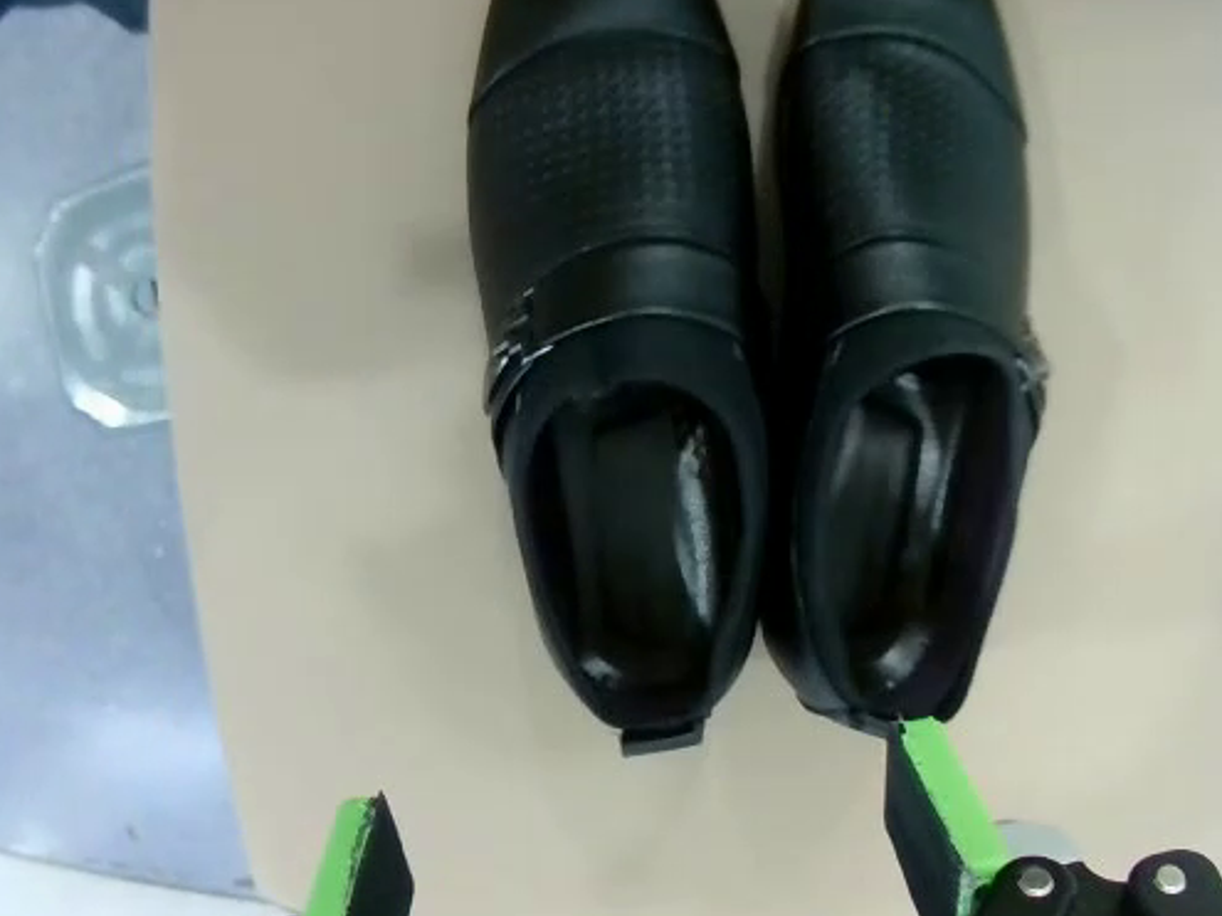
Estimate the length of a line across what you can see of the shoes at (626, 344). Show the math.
Physical span ≈ 7.3 cm
Edges: (490, 353), (761, 336)
Span in the image = sqrt((761 - 490)^2 + (353 - 336)^2) = 272 px
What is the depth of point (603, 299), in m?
0.21
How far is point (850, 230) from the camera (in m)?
0.21
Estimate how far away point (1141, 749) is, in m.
0.33
